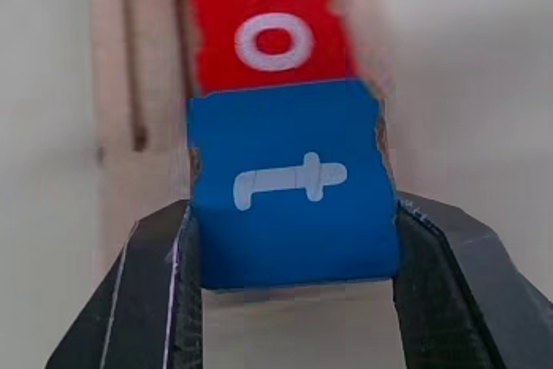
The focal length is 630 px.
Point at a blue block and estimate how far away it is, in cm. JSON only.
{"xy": [270, 233], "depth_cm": 9.4}
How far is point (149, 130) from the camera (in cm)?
12.9
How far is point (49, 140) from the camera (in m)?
0.131
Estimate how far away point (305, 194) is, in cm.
9.5
